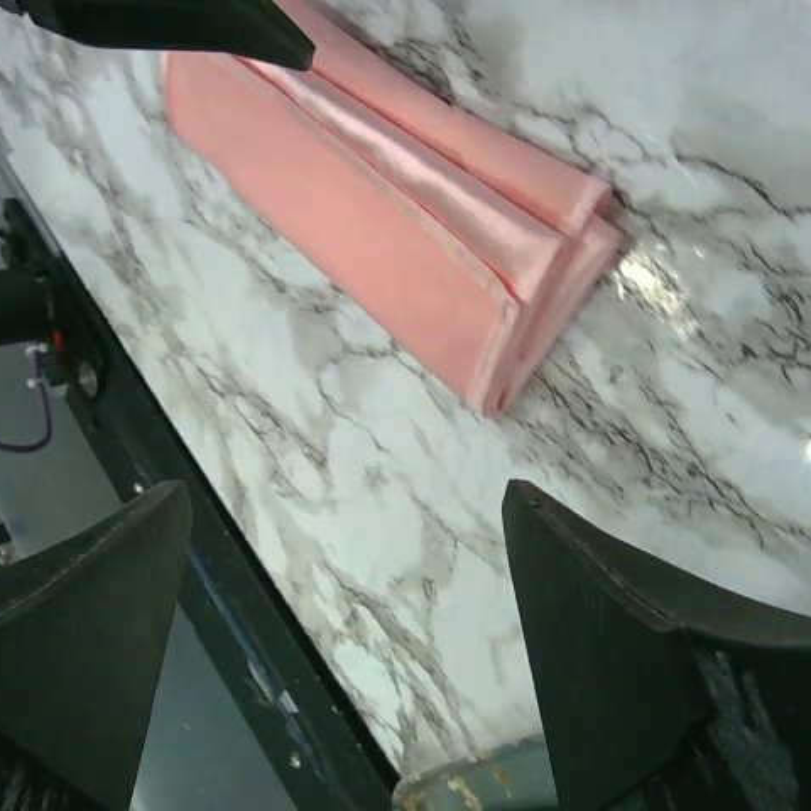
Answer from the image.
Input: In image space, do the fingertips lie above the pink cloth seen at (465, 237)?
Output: No.
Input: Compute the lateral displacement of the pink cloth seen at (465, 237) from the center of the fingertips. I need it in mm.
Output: Probably 40 millimetres right.
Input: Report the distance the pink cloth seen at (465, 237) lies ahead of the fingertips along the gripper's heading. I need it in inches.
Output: Still 4.5 inches.
